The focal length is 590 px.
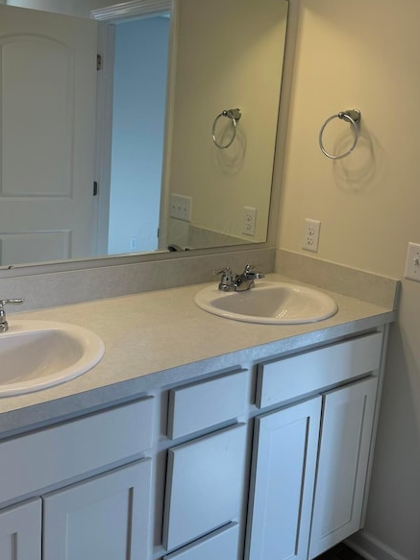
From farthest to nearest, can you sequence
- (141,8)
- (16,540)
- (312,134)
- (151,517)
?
(312,134) → (141,8) → (151,517) → (16,540)

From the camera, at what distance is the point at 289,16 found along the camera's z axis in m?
2.12

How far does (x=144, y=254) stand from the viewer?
196 cm

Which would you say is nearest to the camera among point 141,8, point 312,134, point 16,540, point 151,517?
point 16,540

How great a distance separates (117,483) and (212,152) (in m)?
1.20

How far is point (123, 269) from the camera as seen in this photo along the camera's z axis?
190 centimetres

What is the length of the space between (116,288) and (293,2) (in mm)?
1240

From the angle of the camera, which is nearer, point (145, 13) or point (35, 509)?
point (35, 509)

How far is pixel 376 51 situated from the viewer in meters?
1.92

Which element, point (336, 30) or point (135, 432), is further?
point (336, 30)

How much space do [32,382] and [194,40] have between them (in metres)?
1.28

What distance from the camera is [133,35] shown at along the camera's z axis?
178 cm

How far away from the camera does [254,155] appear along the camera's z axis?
219 centimetres

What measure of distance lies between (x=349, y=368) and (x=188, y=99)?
1.04 m

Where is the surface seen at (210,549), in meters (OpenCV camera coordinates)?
(0.00, 0.72, 1.64)

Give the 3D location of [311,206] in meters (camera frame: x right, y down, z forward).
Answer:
(0.38, -0.28, 2.20)

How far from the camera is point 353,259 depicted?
209cm

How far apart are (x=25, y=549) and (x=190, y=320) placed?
724 mm

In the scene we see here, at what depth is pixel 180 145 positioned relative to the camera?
2.01 meters

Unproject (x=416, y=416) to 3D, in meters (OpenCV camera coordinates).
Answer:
(0.68, 0.44, 1.99)

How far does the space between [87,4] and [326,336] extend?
3.92 feet

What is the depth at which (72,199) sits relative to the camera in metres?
1.75

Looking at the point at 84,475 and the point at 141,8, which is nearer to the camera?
the point at 84,475
